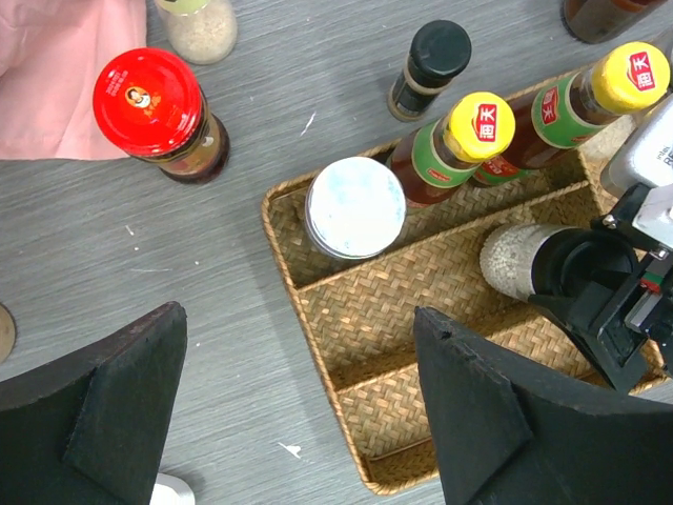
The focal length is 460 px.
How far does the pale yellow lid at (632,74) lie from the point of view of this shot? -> 219mm
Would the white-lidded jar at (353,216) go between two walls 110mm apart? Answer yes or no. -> yes
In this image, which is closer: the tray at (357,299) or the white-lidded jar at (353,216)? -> the white-lidded jar
